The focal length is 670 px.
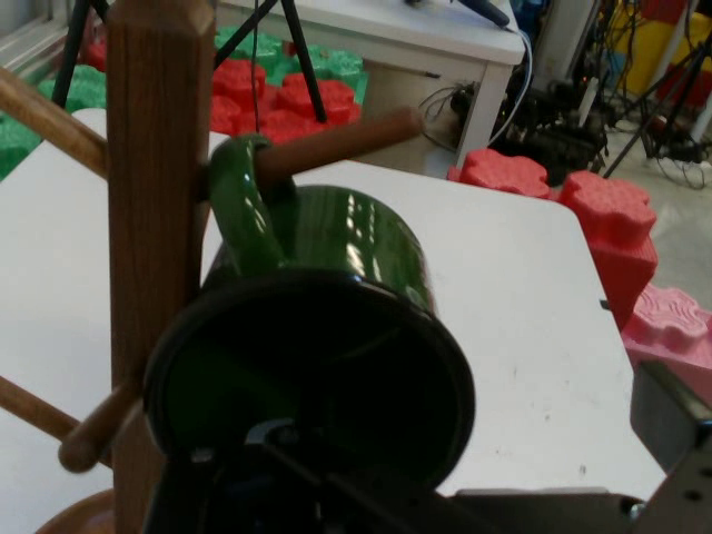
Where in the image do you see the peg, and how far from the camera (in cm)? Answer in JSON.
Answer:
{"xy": [334, 142], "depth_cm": 16.7}

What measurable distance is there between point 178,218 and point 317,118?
2.798 feet

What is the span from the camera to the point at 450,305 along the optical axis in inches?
24.32

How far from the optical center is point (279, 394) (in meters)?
0.205

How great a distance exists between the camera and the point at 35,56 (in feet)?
2.934

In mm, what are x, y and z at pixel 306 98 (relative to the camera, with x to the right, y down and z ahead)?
(-79, -265, 1063)

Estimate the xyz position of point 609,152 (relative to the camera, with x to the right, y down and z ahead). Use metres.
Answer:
(0.861, -0.388, 2.313)

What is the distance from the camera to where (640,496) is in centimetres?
47.6

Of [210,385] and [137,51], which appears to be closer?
[137,51]

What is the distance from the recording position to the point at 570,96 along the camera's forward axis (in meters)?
2.107

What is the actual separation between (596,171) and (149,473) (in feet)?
7.290

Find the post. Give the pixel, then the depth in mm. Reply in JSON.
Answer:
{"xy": [156, 211], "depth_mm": 178}

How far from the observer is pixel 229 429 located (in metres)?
0.198

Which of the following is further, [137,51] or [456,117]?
[456,117]

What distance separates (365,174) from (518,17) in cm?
198.2

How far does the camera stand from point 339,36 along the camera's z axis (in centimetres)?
128.5

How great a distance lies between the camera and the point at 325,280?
0.513 feet

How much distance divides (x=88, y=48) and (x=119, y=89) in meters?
0.974

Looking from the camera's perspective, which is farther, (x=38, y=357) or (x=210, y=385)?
(x=38, y=357)
